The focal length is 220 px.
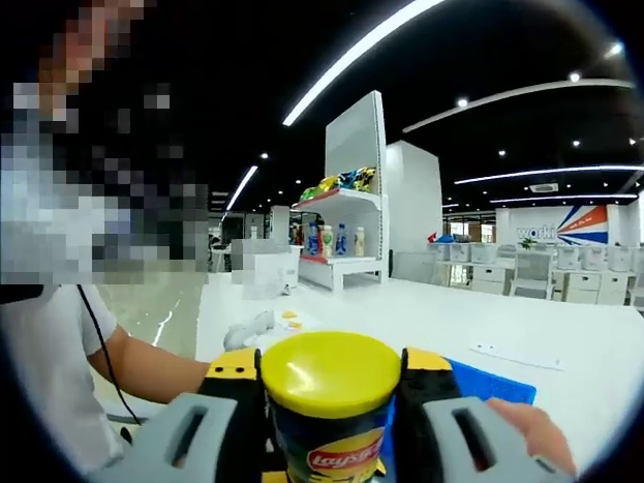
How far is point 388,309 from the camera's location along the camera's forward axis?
0.764 metres

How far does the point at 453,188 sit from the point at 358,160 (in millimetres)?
5038

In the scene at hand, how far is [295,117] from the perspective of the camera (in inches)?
94.10

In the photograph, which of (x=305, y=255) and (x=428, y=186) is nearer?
(x=305, y=255)

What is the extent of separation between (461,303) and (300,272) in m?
1.015

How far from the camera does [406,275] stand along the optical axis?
213.8 centimetres

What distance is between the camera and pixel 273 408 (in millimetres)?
71

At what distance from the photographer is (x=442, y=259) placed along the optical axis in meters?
2.445

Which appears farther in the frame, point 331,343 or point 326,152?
point 326,152

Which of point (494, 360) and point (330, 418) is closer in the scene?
point (330, 418)

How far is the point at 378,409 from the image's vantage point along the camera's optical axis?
67 millimetres

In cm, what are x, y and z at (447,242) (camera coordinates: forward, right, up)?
(241.7, 156.0, -0.9)

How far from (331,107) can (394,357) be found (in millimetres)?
3218

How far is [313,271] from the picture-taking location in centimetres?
128.6

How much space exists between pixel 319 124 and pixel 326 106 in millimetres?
436

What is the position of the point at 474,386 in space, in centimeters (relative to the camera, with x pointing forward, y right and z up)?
(20.8, 22.3, -21.3)

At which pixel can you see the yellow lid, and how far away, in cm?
(331, 372), 8.0 cm

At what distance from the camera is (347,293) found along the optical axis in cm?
104.4

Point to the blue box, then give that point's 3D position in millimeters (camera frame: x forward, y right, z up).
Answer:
[484,386], at (194, 231, -208)
